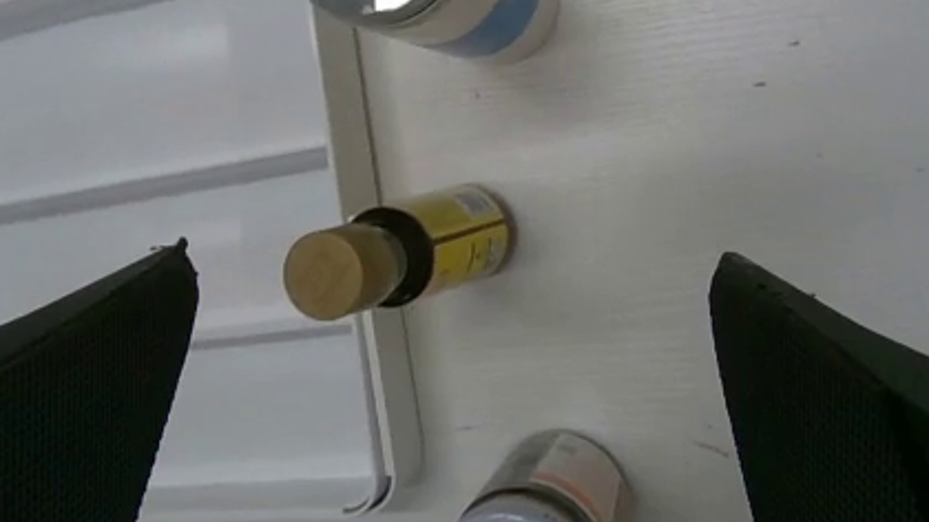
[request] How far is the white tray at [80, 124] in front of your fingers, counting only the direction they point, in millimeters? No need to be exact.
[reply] About 229 millimetres, forward only.
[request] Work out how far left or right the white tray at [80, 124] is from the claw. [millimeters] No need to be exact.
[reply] Best guess: 214 millimetres to the left.
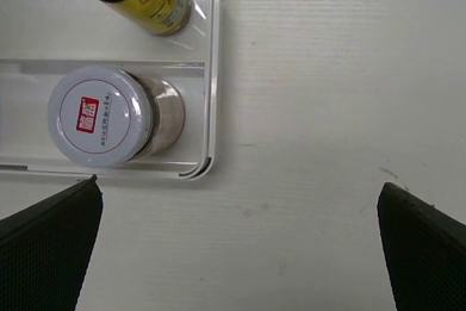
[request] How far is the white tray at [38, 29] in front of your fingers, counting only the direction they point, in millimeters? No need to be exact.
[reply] About 224 millimetres, forward only.
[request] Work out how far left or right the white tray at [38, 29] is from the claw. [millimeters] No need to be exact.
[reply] Best guess: 172 millimetres to the left.
